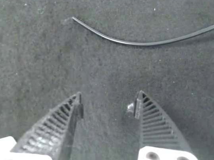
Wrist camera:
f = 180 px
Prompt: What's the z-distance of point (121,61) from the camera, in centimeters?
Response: 15.7 centimeters

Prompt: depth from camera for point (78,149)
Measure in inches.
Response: 6.0 inches

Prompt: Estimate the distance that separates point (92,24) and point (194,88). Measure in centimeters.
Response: 10.3 centimeters

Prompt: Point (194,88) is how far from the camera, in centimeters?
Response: 14.6 centimeters

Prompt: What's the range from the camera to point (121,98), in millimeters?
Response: 153 millimeters

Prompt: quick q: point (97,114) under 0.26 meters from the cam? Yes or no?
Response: yes

